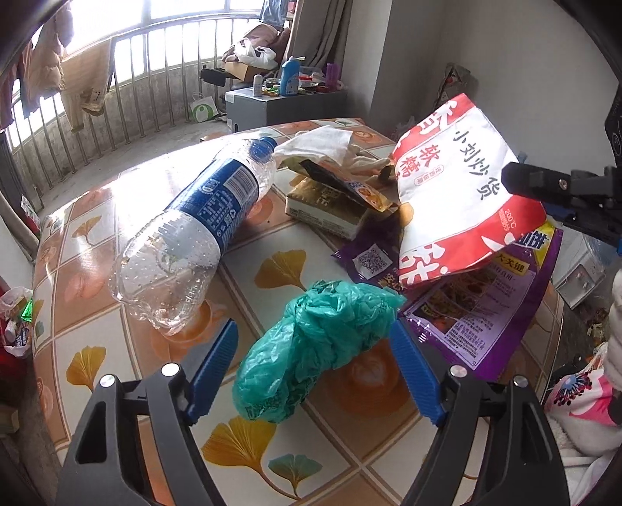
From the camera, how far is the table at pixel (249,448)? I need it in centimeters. 10.6cm
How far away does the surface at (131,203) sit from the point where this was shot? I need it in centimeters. 23.3cm
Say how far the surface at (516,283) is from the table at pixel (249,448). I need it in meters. 0.243m
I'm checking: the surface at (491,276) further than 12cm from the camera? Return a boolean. true
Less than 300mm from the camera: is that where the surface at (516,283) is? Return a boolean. true
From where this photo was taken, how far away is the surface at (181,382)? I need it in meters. 0.064m
